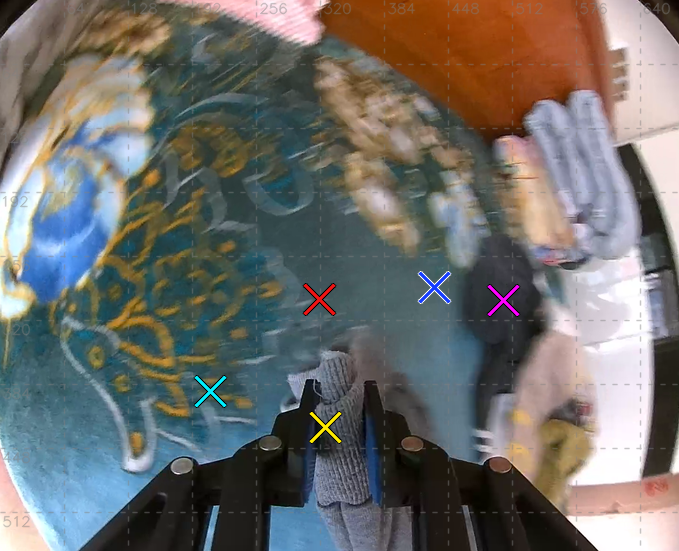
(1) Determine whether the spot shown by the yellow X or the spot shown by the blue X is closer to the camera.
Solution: the spot shown by the yellow X
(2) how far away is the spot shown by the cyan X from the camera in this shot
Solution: 142 mm
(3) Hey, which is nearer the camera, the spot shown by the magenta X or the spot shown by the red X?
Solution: the spot shown by the red X
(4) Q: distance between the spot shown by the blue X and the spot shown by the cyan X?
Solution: 268 mm
